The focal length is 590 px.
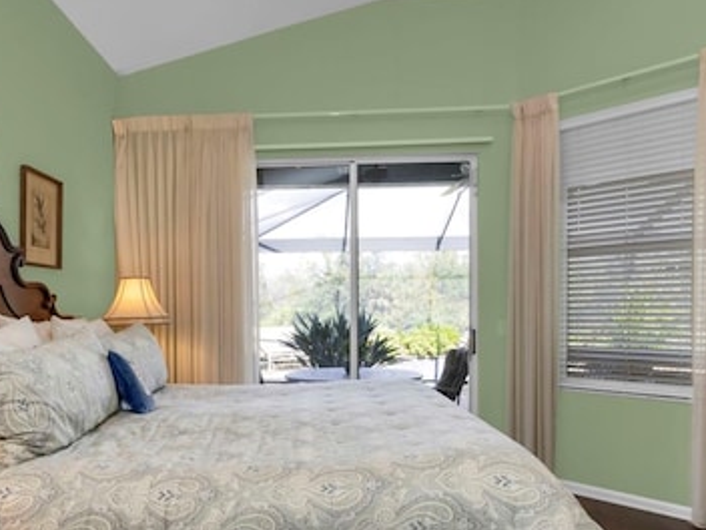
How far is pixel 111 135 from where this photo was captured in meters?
3.98

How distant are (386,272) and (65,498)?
3.14 meters

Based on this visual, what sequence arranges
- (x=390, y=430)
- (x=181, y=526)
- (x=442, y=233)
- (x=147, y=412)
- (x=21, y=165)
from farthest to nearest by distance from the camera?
(x=442, y=233) > (x=21, y=165) > (x=147, y=412) > (x=390, y=430) > (x=181, y=526)

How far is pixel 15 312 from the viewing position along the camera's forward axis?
2.49 metres

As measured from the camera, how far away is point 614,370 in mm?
3693

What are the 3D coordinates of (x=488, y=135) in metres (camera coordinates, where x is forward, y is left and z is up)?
(4.15, -0.88, 0.84)

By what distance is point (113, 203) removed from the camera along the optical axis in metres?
3.95

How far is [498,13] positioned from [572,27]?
1.67 feet

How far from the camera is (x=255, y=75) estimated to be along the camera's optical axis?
13.6 ft

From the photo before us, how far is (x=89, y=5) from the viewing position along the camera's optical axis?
3.30 m

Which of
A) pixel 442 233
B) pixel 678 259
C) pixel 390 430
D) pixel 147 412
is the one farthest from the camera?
pixel 442 233

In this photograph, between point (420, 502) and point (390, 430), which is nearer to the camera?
point (420, 502)

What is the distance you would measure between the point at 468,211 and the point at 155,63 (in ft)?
7.85

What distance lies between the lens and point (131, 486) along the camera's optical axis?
1347 mm

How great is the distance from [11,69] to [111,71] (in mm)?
1316

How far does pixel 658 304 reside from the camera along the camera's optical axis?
3.58 metres

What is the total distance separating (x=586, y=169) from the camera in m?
3.87

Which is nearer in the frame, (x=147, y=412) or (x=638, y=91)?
(x=147, y=412)

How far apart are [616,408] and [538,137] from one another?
174cm

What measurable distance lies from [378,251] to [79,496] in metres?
3.15

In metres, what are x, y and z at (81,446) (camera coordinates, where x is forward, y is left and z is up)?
(1.63, 0.81, -0.54)

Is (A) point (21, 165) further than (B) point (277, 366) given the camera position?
No

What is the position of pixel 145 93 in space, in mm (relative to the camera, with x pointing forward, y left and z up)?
(4098, 1463, 1183)
